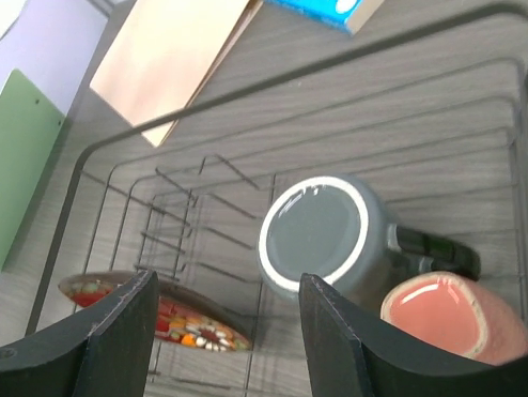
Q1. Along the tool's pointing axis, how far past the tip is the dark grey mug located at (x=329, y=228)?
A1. ~2.8 in

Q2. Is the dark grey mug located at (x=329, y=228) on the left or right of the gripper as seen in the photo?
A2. right

